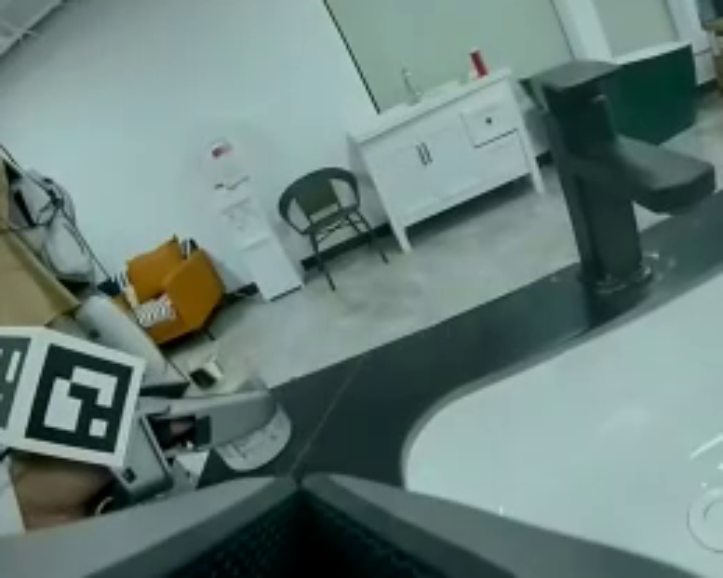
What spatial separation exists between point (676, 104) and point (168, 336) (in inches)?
146.99

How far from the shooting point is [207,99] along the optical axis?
2605 millimetres

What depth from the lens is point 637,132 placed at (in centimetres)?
231.8

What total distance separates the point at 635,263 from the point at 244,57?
286.4 cm

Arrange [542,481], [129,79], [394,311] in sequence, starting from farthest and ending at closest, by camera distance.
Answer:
[129,79] → [394,311] → [542,481]

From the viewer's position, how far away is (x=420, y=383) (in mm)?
344

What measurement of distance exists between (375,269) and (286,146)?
1.066m

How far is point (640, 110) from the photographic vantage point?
2.245 meters

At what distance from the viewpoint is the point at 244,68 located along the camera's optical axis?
2551 millimetres

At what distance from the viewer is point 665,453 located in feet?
0.740

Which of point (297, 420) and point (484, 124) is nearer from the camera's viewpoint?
point (297, 420)

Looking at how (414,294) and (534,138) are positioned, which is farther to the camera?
(534,138)

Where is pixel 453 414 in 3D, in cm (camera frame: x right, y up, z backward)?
(6.8, -9.1, -30.2)

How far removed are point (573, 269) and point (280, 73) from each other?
107.32 inches

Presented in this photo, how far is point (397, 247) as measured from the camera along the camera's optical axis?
9.175 feet

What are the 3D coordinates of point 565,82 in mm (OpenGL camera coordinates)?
(136, 132, -249)

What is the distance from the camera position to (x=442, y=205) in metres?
2.548

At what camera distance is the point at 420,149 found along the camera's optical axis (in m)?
2.401

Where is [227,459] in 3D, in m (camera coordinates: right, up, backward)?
(-0.110, -0.144, -0.329)

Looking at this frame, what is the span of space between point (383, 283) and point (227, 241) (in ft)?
4.320

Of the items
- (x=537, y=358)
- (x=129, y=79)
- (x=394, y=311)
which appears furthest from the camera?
(x=129, y=79)

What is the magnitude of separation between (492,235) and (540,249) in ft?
1.276

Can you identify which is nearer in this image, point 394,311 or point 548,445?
point 548,445
